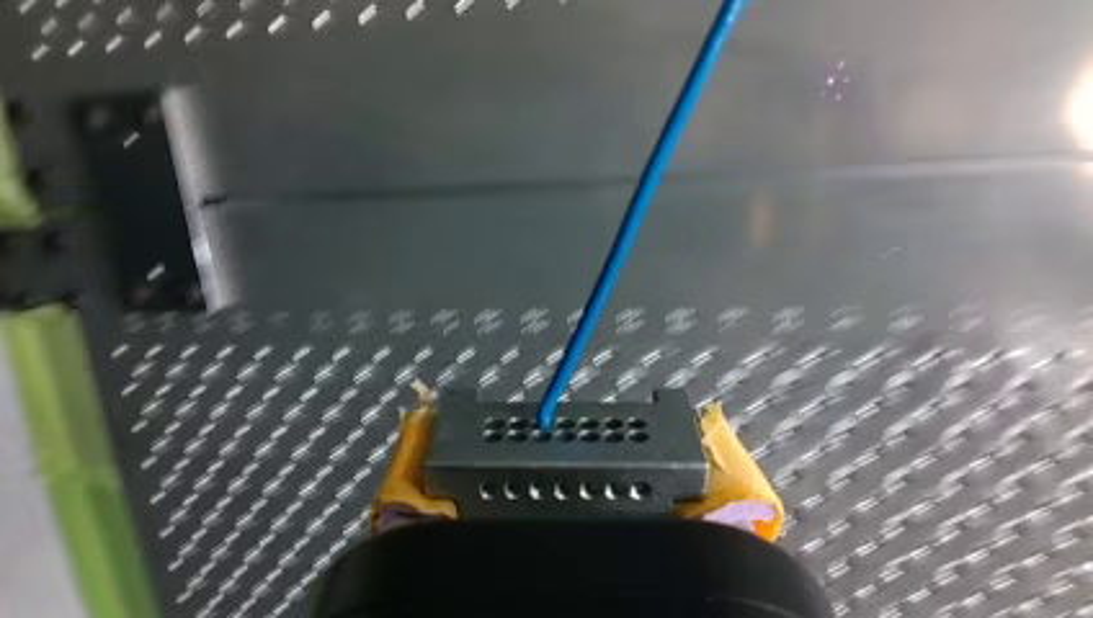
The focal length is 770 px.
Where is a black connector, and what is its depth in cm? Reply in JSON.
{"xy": [568, 446], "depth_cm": 11.6}
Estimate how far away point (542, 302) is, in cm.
31.6
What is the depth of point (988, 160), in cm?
26.0
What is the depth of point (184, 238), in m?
0.346
